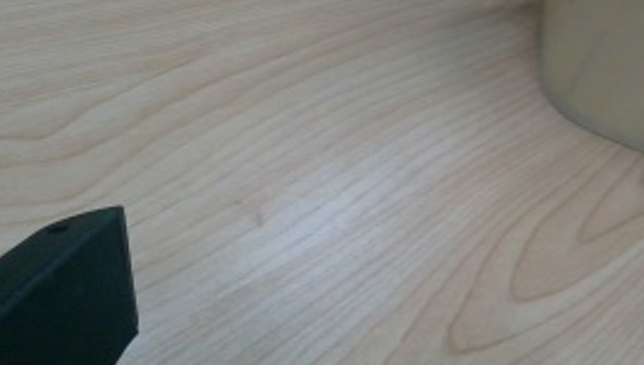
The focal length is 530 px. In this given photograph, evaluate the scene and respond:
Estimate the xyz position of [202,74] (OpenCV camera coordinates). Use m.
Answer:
(-0.041, -0.037, 0.188)

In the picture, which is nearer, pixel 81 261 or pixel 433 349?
pixel 81 261

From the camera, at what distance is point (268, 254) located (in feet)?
0.467

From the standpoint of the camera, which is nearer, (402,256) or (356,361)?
(356,361)

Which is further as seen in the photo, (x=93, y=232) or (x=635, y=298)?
(x=635, y=298)

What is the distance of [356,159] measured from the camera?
0.174m

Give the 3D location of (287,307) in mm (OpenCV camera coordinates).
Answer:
(-8, 32, 133)

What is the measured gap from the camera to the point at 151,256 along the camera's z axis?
136 mm

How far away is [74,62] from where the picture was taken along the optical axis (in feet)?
0.590

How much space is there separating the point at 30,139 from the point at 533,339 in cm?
15.2

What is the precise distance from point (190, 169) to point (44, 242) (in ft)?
0.274

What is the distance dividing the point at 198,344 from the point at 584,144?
164 mm

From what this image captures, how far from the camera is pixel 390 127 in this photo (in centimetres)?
18.8

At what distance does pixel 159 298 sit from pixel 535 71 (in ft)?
0.619

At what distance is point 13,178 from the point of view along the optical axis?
144 mm

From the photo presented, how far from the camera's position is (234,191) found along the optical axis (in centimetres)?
15.5

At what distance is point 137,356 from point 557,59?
188 mm

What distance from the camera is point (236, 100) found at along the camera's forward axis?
0.598ft

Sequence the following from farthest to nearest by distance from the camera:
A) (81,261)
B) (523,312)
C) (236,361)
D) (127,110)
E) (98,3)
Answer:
(98,3), (127,110), (523,312), (236,361), (81,261)

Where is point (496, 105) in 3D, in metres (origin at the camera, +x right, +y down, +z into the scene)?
(0.070, -0.030, 0.210)

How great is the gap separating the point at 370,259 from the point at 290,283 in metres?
0.025

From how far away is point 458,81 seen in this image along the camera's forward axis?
21.6 cm

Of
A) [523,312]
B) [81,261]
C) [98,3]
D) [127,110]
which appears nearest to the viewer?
[81,261]
